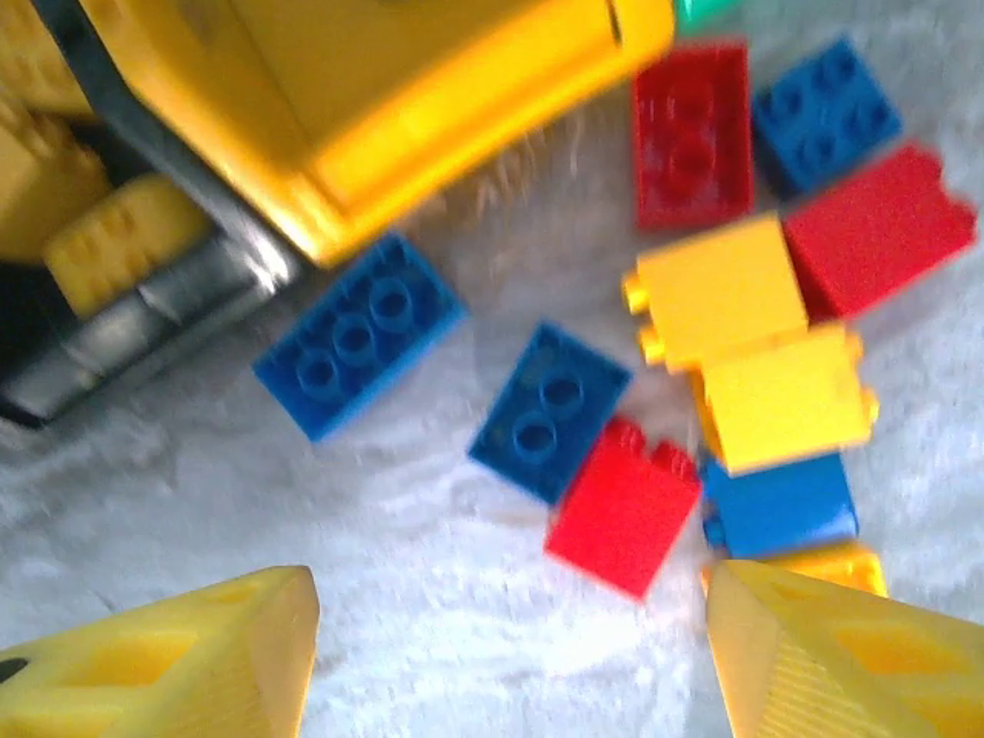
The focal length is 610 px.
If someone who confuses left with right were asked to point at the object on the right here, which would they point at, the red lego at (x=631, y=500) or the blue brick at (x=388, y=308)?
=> the blue brick
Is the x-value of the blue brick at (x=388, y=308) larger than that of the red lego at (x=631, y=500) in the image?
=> no
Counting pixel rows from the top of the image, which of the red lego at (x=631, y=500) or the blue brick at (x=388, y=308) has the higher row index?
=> the red lego
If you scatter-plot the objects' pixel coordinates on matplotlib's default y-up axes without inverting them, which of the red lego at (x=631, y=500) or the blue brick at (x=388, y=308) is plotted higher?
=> the red lego
